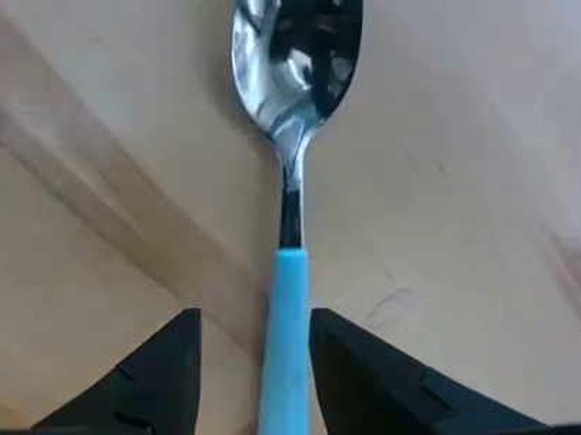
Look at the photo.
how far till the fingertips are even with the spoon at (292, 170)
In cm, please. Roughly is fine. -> 2 cm
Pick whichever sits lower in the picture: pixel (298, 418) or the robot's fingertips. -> pixel (298, 418)
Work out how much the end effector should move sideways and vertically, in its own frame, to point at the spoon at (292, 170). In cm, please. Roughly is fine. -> right: 1 cm / up: 4 cm
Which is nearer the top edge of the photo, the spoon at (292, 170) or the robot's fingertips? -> the spoon at (292, 170)
